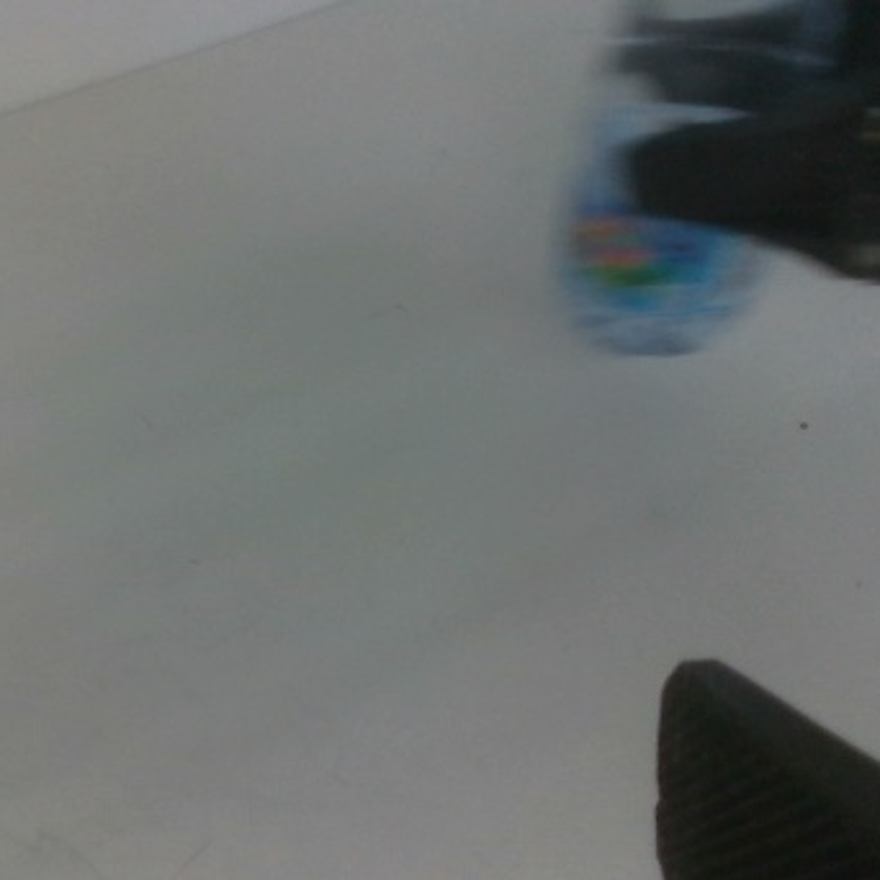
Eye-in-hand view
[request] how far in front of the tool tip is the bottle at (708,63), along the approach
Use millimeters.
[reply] 260
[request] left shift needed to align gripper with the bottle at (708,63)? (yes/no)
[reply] No.
